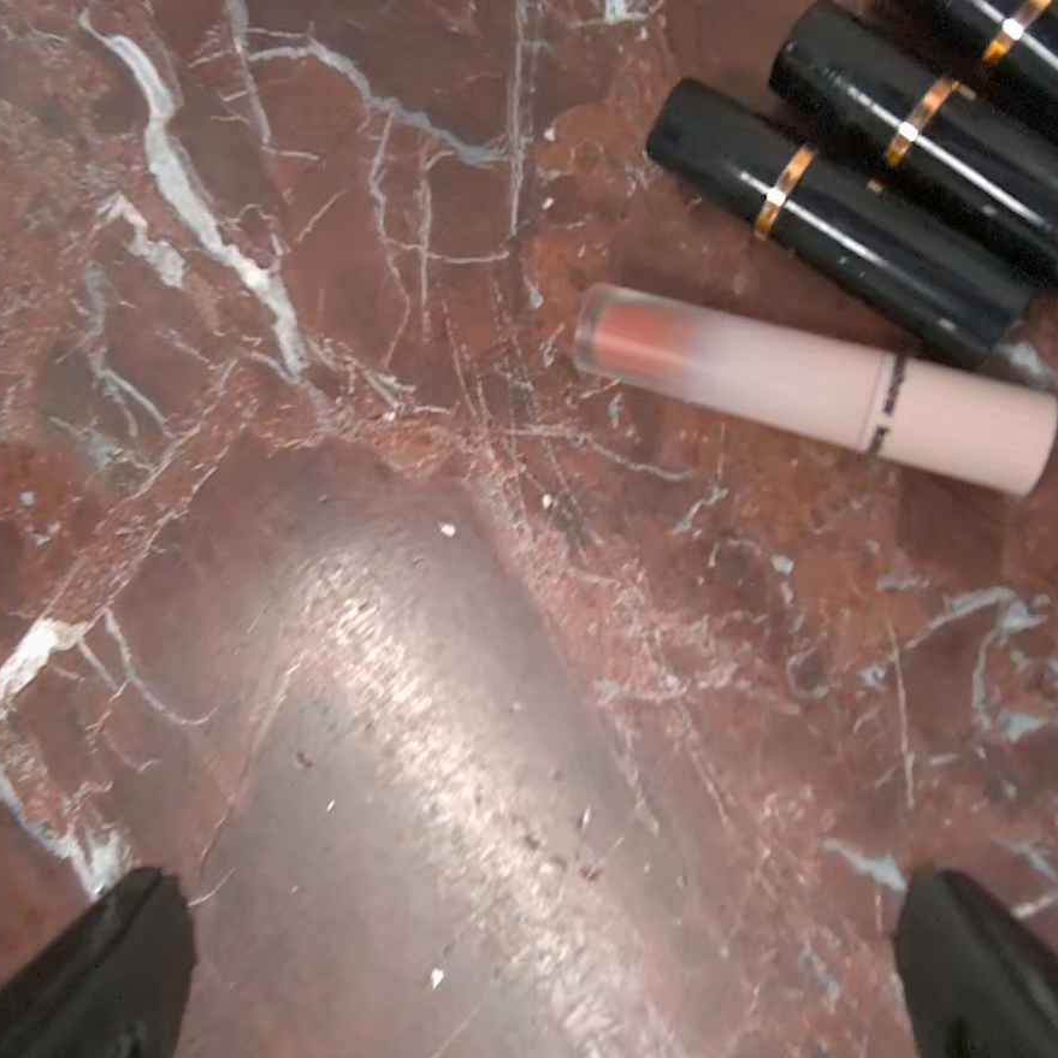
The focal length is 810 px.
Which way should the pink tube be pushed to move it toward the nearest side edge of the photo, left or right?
right

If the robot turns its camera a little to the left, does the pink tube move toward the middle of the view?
no

